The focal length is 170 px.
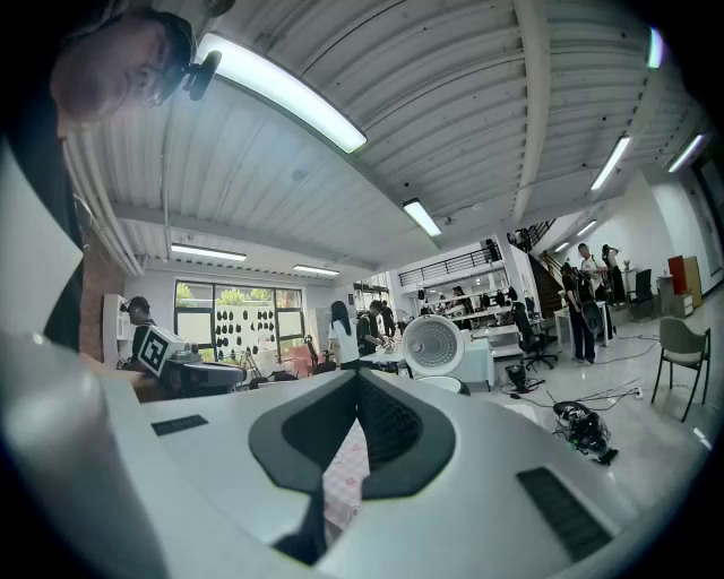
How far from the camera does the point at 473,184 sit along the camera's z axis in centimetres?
202.2

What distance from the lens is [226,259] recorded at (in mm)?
3264

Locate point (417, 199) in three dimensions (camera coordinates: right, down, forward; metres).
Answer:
(0.684, -1.043, 1.850)

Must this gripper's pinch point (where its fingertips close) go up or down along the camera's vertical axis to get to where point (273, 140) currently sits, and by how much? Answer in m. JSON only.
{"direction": "up", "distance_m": 1.379}

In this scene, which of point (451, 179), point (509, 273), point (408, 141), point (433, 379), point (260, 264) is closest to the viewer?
point (433, 379)

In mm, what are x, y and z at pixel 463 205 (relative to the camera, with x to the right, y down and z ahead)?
(1763, -1403, 2508)

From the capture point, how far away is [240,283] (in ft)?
12.915

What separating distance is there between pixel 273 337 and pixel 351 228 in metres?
3.632

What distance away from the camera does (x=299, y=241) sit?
312.9 centimetres

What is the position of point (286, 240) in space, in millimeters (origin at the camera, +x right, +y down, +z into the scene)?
(-1388, -873, 2995)

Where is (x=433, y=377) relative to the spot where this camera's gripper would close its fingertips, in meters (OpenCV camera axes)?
(0.314, 0.327, 0.528)

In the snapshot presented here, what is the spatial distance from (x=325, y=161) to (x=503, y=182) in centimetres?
260.0

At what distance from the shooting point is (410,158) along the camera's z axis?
1.623m

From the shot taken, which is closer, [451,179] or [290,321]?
[451,179]

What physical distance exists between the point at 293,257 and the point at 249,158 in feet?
8.259

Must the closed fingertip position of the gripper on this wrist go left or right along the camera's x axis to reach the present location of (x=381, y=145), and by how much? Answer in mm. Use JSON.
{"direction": "right", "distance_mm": 221}

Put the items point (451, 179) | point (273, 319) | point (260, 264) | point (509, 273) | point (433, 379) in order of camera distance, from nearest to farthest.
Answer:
1. point (433, 379)
2. point (451, 179)
3. point (509, 273)
4. point (260, 264)
5. point (273, 319)

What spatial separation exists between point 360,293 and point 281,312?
7.881ft

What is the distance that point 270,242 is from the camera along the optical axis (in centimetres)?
273.8

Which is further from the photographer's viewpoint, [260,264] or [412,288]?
[412,288]

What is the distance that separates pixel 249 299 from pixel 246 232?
238.1 cm

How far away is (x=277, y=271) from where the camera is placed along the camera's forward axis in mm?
4528

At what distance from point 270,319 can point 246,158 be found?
13.420 ft

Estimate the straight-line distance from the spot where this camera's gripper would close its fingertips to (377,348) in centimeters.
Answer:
262.5

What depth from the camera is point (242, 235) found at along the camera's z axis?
7.754ft

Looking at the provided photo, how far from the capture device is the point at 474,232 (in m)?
3.406

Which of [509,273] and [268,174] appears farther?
[509,273]
